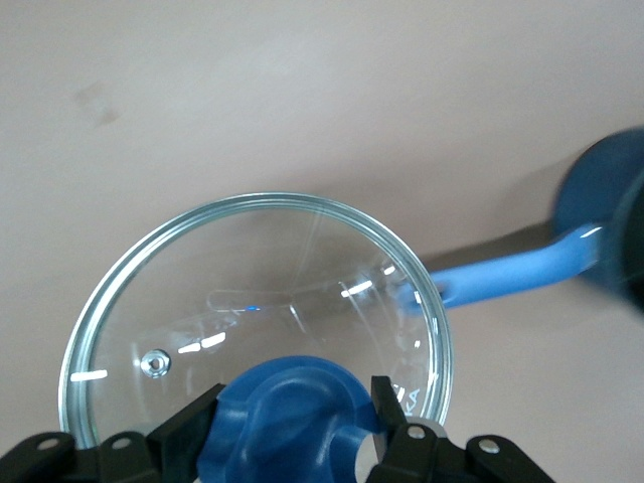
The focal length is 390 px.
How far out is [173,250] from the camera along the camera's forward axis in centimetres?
27.1

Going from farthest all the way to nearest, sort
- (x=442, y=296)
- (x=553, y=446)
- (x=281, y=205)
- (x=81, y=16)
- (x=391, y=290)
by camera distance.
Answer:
(x=553, y=446), (x=81, y=16), (x=442, y=296), (x=391, y=290), (x=281, y=205)

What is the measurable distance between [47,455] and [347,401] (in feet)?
0.28

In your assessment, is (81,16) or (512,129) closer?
(81,16)

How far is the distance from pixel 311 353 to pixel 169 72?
253 mm

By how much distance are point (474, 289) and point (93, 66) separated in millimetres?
331

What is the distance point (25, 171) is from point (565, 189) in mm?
460

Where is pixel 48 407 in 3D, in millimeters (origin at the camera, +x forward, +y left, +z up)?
(369, 263, -154)

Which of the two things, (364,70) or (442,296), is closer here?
(442,296)

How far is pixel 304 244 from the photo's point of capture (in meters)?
0.33

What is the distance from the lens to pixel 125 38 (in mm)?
296

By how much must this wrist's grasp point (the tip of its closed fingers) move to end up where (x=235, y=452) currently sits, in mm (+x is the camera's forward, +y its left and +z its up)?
(-44, 17, -2)

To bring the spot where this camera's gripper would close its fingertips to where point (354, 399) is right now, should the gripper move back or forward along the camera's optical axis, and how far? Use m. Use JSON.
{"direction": "back", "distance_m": 0.031}

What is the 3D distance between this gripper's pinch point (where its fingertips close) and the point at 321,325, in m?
0.16

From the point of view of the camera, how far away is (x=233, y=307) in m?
0.30

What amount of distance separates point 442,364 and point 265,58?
26.1 cm

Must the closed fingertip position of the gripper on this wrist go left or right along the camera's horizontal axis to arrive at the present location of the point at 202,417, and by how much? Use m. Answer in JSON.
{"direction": "left", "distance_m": 0.029}

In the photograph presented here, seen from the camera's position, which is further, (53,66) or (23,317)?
(23,317)

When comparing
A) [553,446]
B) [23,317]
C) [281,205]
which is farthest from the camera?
[553,446]

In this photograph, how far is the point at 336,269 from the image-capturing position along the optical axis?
323mm

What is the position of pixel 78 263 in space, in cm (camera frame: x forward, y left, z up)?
(33.6, 21.4, -1.5)

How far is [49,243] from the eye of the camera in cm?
32.9

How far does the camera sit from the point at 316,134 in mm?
329

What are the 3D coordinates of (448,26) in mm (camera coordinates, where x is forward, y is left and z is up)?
(318, -101, 180)

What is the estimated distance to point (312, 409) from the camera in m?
0.13

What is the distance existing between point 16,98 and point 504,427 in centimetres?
55.5

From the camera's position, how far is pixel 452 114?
0.34 metres
